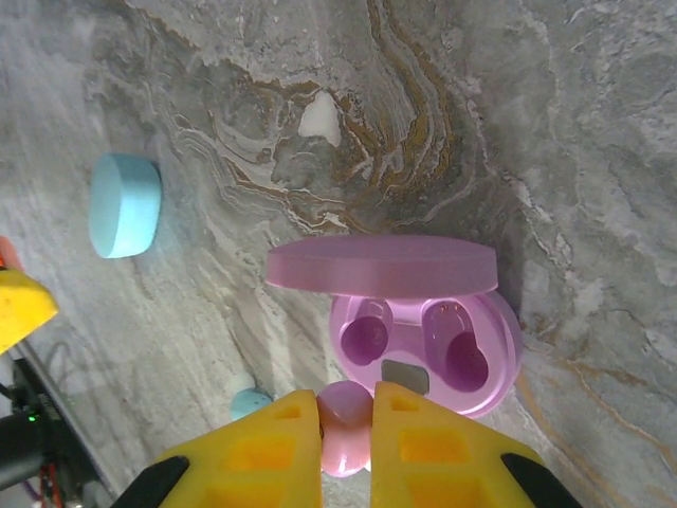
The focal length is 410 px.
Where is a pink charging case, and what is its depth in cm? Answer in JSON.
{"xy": [419, 320], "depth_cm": 11.5}
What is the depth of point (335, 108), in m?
0.148
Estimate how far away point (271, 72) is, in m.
0.167
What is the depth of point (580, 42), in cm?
9.9
